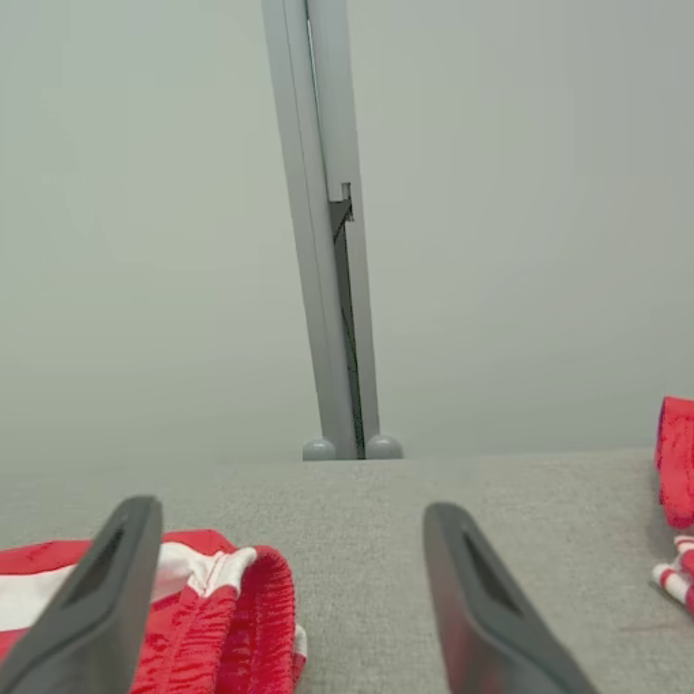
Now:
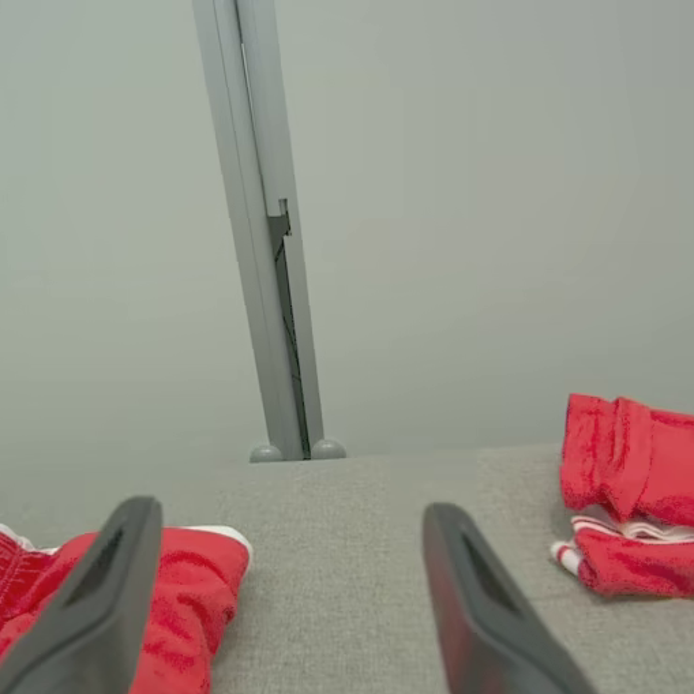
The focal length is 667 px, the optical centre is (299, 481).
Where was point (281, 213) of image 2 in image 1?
[343, 197]
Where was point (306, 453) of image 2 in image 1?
[360, 450]
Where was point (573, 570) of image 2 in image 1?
[679, 597]
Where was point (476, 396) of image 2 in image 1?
[542, 394]
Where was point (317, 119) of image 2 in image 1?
[384, 100]
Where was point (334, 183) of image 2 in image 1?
[400, 168]
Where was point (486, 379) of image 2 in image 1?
[553, 377]
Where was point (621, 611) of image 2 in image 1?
out of view
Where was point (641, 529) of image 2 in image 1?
out of view
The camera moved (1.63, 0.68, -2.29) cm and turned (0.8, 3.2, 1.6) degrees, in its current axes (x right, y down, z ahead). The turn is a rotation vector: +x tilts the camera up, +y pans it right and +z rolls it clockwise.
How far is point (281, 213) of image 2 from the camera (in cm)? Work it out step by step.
In image 1: (343, 197)
Lens distortion: small
Corrected for the turn = (343, 197) rotated by (-0.8, -3.2, -1.6) degrees = (298, 208)
Disparity in x = 298 − 281 = 17 px
Pixels from centre = 298 − 299 = -1 px
Depth = (focal length × move right − pixels from centre × move ahead) / disparity = (667 × 1.63 − (-1) × (-2.29)) / 17 = (1087.21 − 2.29) / 17 = 1084.92 / 17 = 63.8 cm
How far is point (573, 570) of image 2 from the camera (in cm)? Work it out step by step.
In image 1: (679, 597)
Lens distortion: small
Corrected for the turn = (679, 597) rotated by (-0.8, -3.2, -1.6) degrees = (635, 593)
Disparity in x = 635 − 573 = 62 px
Pixels from centre = 635 − 299 = 336 px
Depth = (focal length × move right − pixels from centre × move ahead) / disparity = (667 × 1.63 − 336 × (-2.29)) / 62 = (1087.21 − (-769.44)) / 62 = 1856.65 / 62 = 29.9 cm
